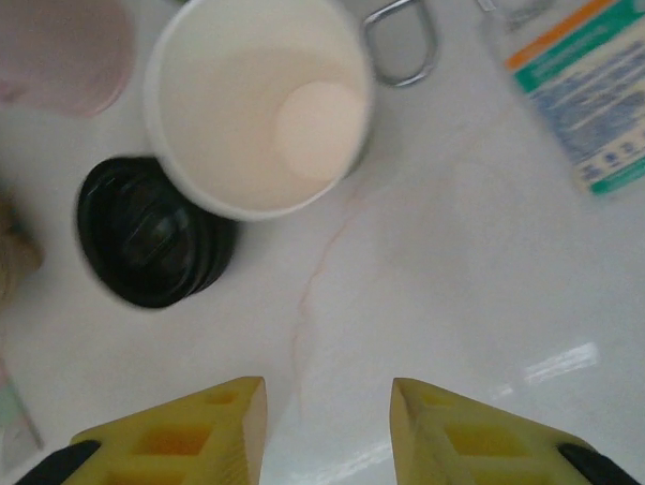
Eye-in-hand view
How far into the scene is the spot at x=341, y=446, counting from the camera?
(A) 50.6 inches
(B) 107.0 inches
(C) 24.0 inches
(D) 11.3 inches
D
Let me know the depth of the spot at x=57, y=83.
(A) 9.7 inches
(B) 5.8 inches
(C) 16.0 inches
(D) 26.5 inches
A
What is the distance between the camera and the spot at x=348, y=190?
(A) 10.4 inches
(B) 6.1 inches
A
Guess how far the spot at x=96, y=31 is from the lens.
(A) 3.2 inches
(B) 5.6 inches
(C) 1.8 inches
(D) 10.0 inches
D
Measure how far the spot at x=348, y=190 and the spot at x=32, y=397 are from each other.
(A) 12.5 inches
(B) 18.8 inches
A
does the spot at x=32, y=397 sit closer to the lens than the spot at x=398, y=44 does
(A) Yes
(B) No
B
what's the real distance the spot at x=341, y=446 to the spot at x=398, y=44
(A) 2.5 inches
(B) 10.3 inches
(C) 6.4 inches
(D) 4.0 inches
B
